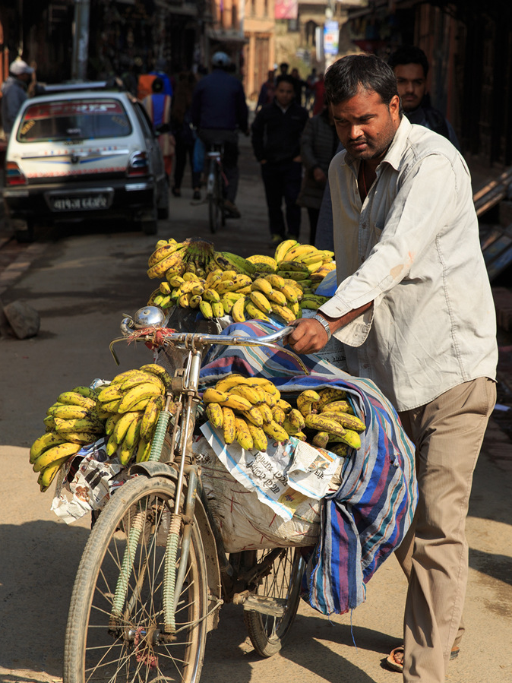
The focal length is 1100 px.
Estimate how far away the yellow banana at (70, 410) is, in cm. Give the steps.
Endpoints: (48, 410), (88, 414)
True span ≈ 12.3 cm
Span in pixels = √((88 - 48)² + (414 - 410)²) = 40 px
Distance from the camera = focal length · true span / span in pixels = 1100 · 12.3 / 40 = 338.2 cm
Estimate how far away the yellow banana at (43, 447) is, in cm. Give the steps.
Endpoints: (29, 461), (61, 439)
True span ≈ 12.0 cm
Span in pixels = √((61 - 29)² + (461 - 439)²) = 39 px
Distance from the camera = focal length · true span / span in pixels = 1100 · 12.0 / 39 = 338.5 cm
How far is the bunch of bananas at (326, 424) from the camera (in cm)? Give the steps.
Endpoints: (304, 426), (365, 426)
True span ≈ 17.8 cm
Span in pixels = 365 - 304 = 61 px
Distance from the camera = focal length · true span / span in pixels = 1100 · 17.8 / 61 = 321.0 cm
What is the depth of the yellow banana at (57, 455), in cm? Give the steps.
Endpoints: (33, 470), (74, 443)
True span ≈ 14.7 cm
Span in pixels = √((74 - 33)² + (470 - 443)²) = 49 px
Distance from the camera = focal length · true span / span in pixels = 1100 · 14.7 / 49 = 330.0 cm
